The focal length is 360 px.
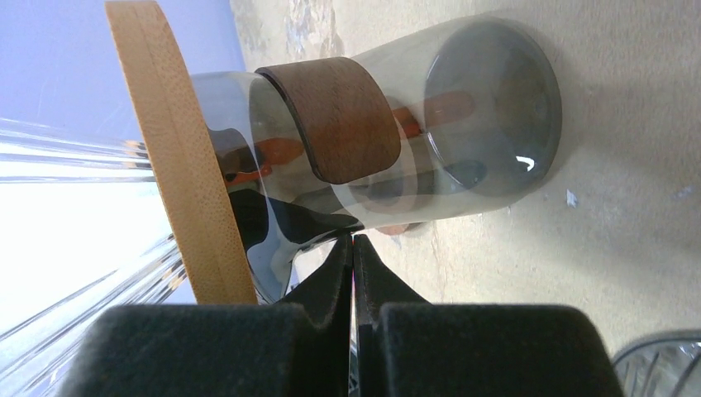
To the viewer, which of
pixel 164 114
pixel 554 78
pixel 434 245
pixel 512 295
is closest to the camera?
pixel 164 114

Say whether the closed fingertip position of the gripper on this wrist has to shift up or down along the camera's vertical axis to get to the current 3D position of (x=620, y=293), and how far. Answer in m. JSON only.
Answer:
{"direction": "down", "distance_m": 0.020}

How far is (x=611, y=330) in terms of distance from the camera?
14.9cm

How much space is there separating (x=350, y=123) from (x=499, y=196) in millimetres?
81

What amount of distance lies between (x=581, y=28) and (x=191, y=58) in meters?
0.527

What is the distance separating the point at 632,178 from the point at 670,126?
2.0 cm

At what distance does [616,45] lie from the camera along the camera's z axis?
0.389 feet

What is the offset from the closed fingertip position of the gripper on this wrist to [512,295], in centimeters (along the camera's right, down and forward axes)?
(8.6, 3.4, 4.3)

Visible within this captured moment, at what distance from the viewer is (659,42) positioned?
0.109 m

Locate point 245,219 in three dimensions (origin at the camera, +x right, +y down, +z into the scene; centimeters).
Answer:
(-3.2, 0.4, 10.4)

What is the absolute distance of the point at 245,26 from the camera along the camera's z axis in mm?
472

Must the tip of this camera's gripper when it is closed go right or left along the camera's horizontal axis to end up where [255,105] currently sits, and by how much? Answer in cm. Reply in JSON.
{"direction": "left", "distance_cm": 3.1}

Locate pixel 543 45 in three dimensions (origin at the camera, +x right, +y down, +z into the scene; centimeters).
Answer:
(7.3, -6.2, 14.0)

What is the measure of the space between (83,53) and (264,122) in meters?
0.508

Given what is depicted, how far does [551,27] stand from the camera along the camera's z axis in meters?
0.135

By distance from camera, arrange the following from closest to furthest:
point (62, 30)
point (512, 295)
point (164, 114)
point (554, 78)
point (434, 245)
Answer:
point (164, 114) < point (554, 78) < point (512, 295) < point (434, 245) < point (62, 30)

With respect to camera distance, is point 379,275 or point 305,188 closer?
point 379,275

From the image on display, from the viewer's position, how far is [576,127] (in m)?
0.138

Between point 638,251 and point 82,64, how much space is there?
1.975ft

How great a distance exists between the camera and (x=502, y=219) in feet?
0.603

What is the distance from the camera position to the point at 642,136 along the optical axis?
0.120 metres

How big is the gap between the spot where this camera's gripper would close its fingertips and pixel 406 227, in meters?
0.111

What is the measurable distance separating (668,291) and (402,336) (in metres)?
0.143

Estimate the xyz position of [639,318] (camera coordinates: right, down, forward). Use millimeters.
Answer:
(110, 44, 138)

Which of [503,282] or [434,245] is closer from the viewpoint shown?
[503,282]

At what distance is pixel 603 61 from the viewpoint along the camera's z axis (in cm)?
12.3

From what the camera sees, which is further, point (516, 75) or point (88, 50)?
point (88, 50)
